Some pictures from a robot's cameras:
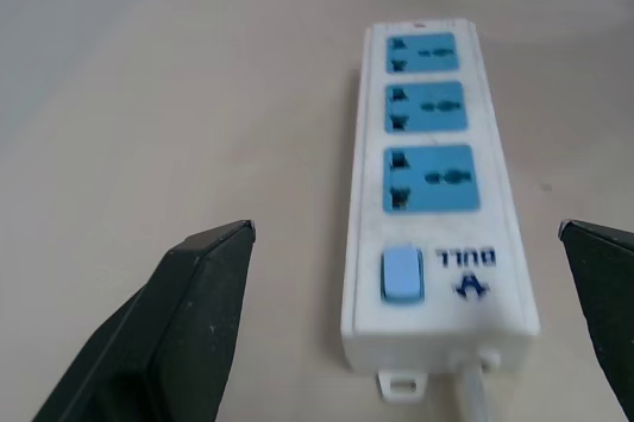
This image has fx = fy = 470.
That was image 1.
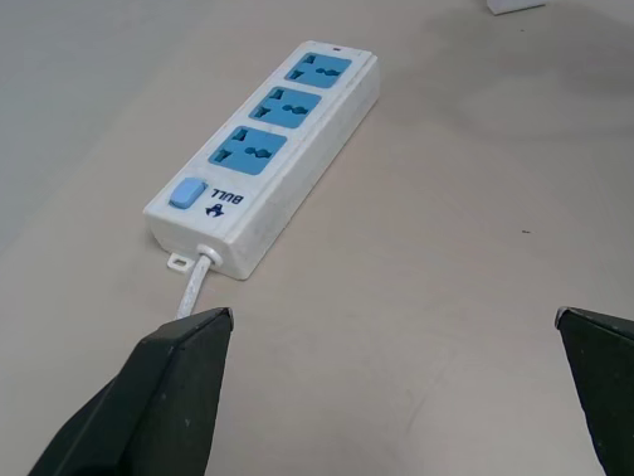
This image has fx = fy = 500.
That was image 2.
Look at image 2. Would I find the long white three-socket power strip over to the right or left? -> left
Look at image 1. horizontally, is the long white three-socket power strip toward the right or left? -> right
